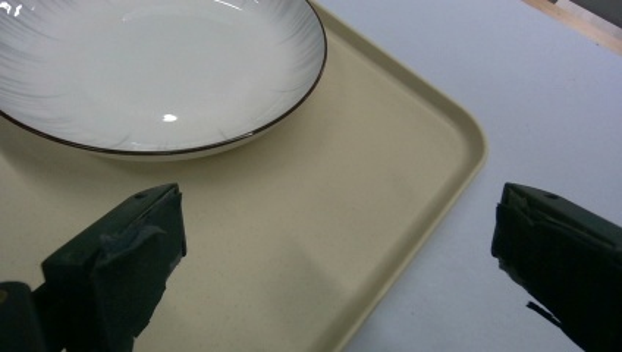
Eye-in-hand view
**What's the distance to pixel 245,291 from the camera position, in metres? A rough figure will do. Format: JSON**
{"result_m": 0.14}

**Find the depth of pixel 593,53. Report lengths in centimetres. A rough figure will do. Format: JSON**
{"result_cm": 32}

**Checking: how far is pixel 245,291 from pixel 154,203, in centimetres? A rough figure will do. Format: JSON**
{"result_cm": 8}

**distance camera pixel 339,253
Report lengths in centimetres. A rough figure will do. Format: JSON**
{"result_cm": 16}

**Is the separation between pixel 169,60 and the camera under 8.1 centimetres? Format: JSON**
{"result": false}

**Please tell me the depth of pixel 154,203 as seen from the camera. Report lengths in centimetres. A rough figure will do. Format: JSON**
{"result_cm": 7}

